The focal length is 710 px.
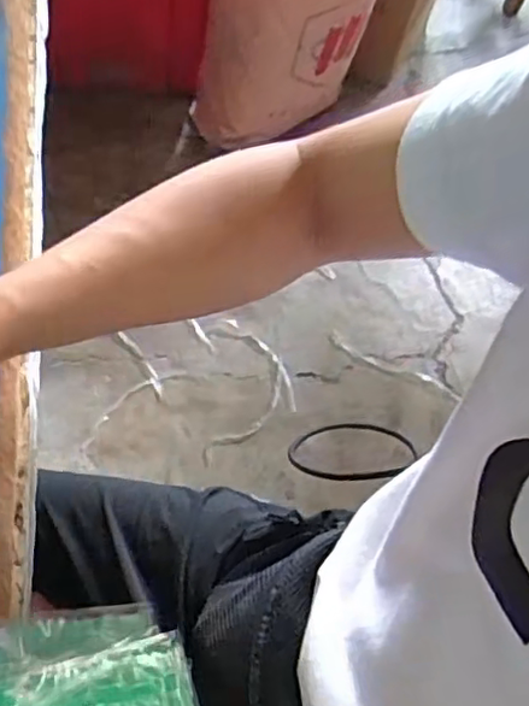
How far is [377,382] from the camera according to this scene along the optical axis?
135.3 centimetres

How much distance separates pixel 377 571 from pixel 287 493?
78.9 centimetres

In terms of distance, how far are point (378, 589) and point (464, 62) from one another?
165.8cm

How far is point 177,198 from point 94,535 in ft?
1.252

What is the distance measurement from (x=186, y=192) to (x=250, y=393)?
2.990 ft

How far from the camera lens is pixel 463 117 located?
13.93 inches

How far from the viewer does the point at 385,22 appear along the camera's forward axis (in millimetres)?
1706

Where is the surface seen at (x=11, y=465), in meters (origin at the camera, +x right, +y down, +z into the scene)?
(-0.158, 0.071, 0.418)

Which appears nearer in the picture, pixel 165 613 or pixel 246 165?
pixel 246 165

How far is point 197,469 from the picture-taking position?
4.019 feet

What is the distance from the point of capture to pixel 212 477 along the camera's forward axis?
122.8 cm

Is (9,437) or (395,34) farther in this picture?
(395,34)

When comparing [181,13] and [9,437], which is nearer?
[9,437]

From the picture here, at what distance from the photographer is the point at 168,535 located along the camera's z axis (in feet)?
2.001

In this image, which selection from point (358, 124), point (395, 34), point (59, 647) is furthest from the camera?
point (395, 34)

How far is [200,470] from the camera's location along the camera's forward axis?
1.227 meters

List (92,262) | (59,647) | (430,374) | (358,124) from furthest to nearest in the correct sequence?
(430,374) > (358,124) > (92,262) > (59,647)

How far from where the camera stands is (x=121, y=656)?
0.313m

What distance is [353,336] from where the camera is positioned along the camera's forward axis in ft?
4.546

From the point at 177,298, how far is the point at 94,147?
1315 mm

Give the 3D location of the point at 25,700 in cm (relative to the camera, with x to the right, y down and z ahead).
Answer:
(-11.0, 16.2, 29.6)

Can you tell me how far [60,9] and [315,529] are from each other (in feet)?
4.106

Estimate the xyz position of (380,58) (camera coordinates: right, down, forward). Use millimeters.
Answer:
(235, -641, 1792)
